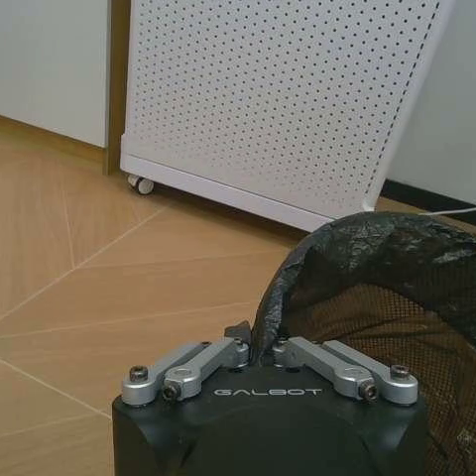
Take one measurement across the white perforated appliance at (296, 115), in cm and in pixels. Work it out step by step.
Physical size ≈ 56.2 cm
Endpoints: (127, 115), (408, 115)
Size in pixels = 408 - 127 = 281 px
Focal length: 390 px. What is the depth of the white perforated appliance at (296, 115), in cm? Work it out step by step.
Distance = focal length · physical size / size in pixels = 390 · 56.2 / 281 = 78.0 cm
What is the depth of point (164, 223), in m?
0.831
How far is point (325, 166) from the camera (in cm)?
74.9
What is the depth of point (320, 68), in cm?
67.8
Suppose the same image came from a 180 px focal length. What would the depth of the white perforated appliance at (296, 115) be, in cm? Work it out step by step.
Distance = focal length · physical size / size in pixels = 180 · 56.2 / 281 = 36.0 cm
